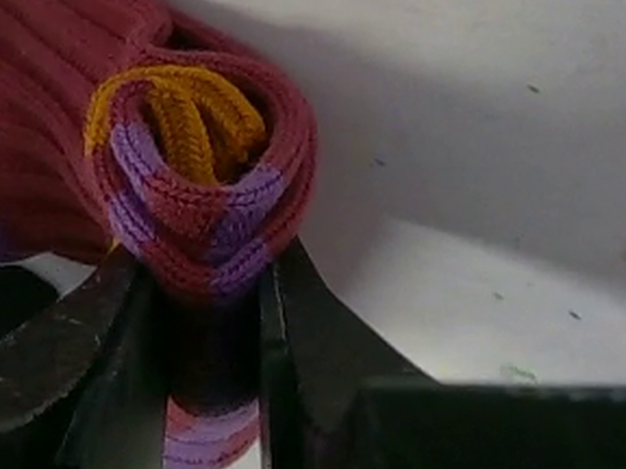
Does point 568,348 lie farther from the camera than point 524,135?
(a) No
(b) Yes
(b)

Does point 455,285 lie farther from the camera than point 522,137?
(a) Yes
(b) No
(a)

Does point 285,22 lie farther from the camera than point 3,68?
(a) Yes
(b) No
(b)

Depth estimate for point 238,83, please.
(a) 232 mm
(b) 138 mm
(b)

